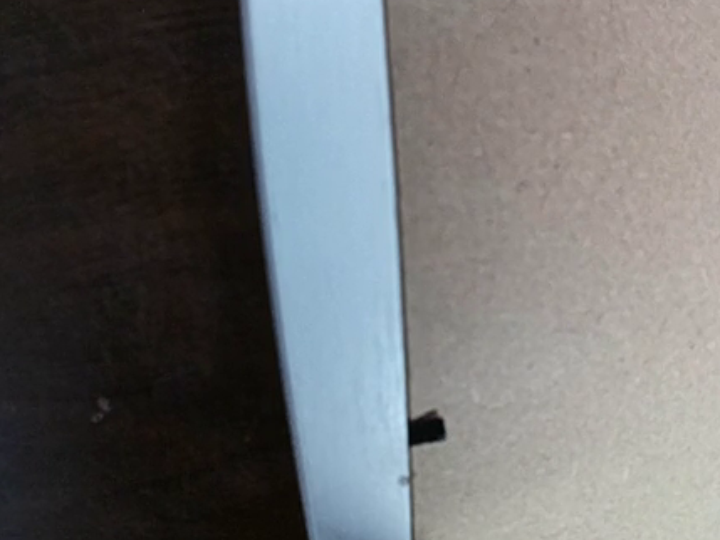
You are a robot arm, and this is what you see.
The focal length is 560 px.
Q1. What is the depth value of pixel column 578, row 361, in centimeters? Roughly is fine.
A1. 10

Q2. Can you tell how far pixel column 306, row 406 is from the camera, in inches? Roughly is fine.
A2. 3

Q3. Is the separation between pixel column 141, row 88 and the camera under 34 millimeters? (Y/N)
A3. N

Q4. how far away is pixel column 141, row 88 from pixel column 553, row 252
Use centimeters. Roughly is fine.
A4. 7

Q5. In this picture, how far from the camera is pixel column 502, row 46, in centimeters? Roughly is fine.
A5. 8

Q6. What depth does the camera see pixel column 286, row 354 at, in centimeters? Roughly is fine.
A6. 6

